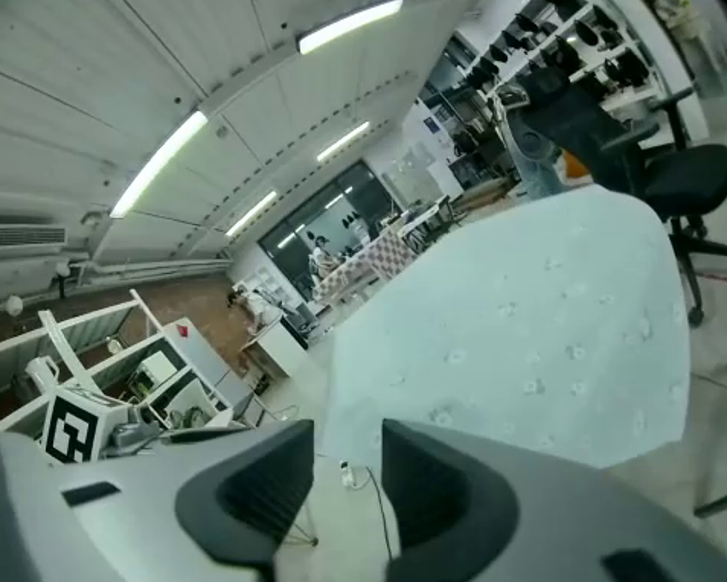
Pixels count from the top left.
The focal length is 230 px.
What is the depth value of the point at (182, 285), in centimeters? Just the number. 338
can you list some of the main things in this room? there's a black office chair, a pale covered table, a white shelf unit, ceiling lights, a checkered cloth and a couple of people in the back.
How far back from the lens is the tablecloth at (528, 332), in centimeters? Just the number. 21
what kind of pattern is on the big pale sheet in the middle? it has small flower-like prints scattered across it.
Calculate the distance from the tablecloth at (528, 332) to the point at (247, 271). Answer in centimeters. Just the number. 506
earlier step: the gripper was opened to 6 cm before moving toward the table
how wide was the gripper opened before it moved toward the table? it was opened to 6 cm.
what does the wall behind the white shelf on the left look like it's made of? reddish-brown brick
